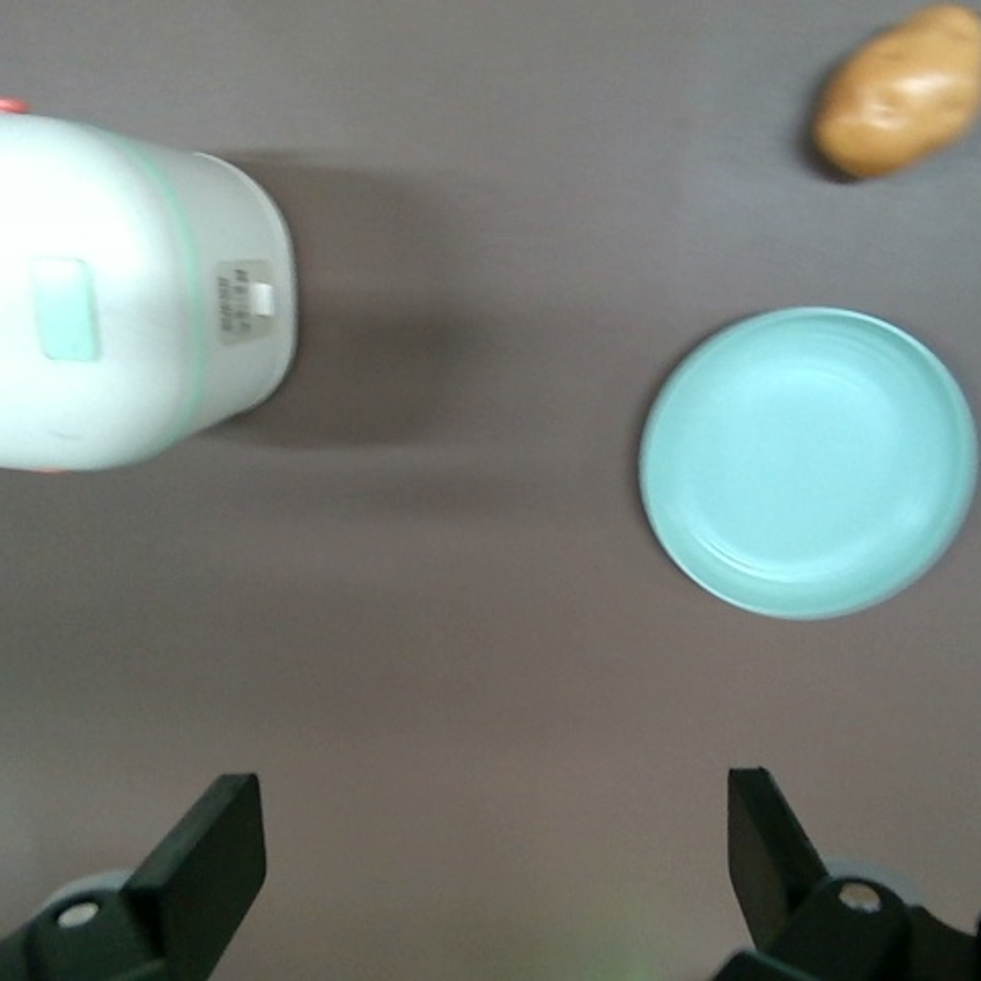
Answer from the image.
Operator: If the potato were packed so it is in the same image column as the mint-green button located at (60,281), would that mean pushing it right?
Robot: no
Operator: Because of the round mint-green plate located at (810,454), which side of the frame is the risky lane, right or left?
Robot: right
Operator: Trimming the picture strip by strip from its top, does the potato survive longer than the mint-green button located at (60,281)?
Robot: no
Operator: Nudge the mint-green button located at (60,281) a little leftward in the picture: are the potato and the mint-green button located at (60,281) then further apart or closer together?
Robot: further apart
